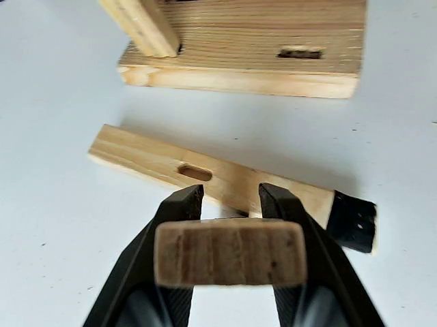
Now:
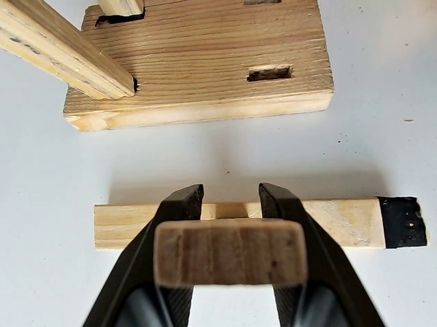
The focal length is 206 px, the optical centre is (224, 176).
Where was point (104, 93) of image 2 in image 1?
[152, 49]
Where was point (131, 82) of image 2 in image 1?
[176, 44]
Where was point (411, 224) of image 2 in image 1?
moved
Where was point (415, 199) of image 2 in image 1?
moved
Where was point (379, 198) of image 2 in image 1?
moved
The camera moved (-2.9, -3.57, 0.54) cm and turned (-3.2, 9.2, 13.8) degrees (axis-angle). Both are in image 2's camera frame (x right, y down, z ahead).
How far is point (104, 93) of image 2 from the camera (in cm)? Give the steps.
In image 1: (152, 49)
Lens distortion: small
Corrected for the turn = (152, 49) rotated by (3.2, -9.2, -13.8) degrees = (75, 48)
Parallax in y = 48 - 93 = -45 px
Pixels from centre = 48 - 176 = -128 px
Depth = (focal length × move down - pixels from centre × move ahead) / parallax = (206 × (-3.57) - (-128) × 0.54) / (-45) = (-735.42 - (-69.12)) / (-45) = -666.3 / (-45) = 14.8 cm
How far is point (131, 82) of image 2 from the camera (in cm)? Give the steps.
In image 1: (176, 44)
Lens distortion: small
Corrected for the turn = (176, 44) rotated by (3.2, -9.2, -13.8) degrees = (101, 39)
Parallax in y = 39 - 82 = -43 px
Pixels from centre = 39 - 176 = -137 px
Depth = (focal length × move down - pixels from centre × move ahead) / parallax = (206 × (-3.57) - (-137) × 0.54) / (-43) = (-735.42 - (-73.98)) / (-43) = -661.44 / (-43) = 15.4 cm
